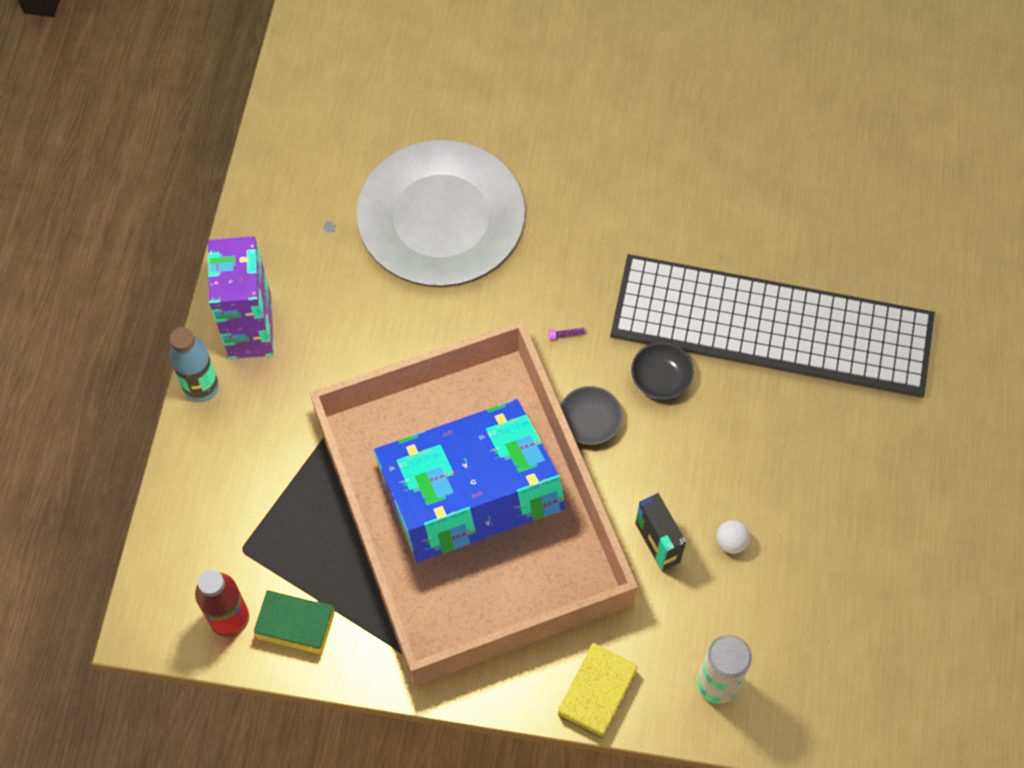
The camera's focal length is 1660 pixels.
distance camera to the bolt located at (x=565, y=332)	2.3 meters
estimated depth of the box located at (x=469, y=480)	2.1 meters
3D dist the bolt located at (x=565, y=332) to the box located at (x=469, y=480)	0.3 meters
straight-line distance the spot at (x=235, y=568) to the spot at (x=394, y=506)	0.2 meters
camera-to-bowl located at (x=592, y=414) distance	2.2 meters
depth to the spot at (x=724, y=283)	2.3 meters
